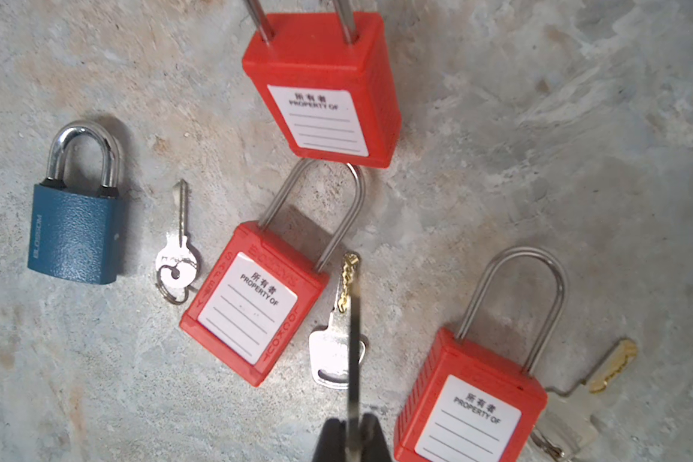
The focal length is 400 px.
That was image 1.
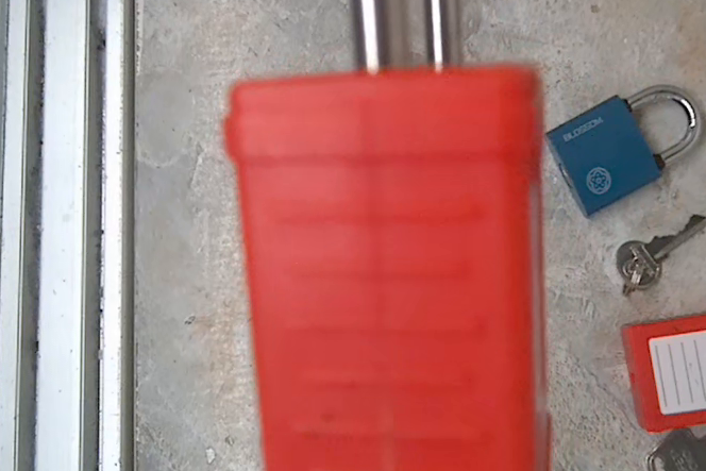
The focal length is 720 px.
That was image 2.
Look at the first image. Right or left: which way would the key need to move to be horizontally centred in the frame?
Right

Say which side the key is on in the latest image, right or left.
Right

